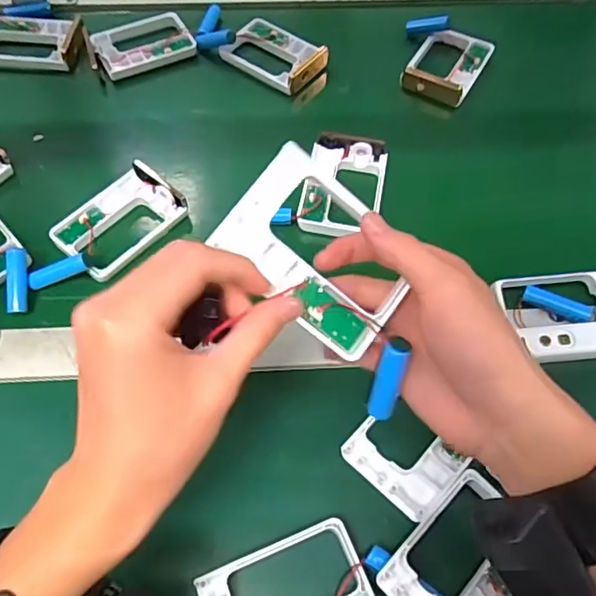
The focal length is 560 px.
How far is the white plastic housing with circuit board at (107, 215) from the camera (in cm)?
46.8
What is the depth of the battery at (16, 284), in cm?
42.6
